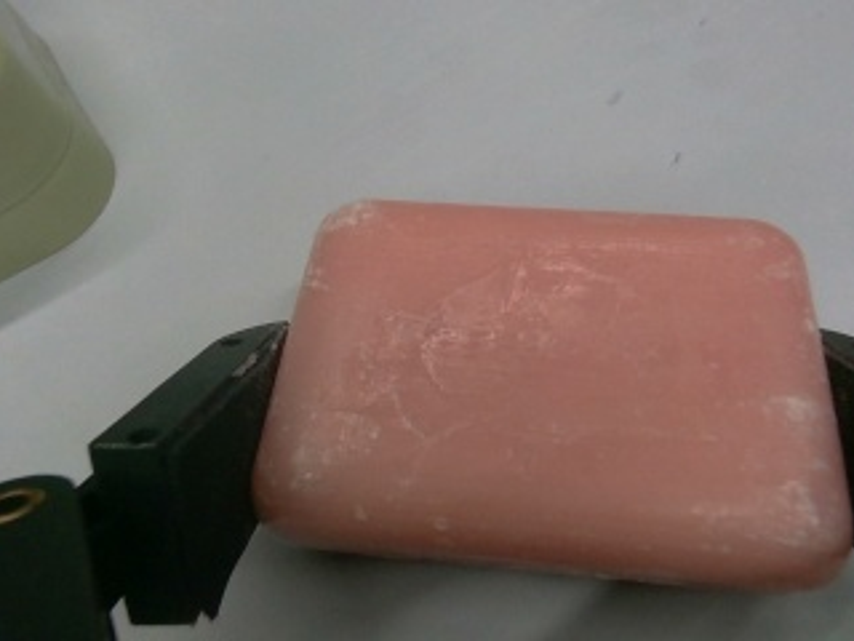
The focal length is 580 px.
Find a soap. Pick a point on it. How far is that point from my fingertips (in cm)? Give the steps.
Where the fingertips would meet: pixel (530, 354), depth ≈ 11.2 cm
Soap: pixel (551, 407), depth ≈ 6.9 cm
Ahead = object depth - fingertip depth = 6.9 - 11.2 = -4.3 cm
Right of the fingertips ≈ -0.2 cm
Down from the fingertips ≈ 0.4 cm
Distance = √(ahead² + right² + down²) = √((-4.3)² + (-0.2)² + 0.4²) = 4.3 cm
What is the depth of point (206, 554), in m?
0.07
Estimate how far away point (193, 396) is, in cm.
6.8
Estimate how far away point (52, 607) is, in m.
0.05
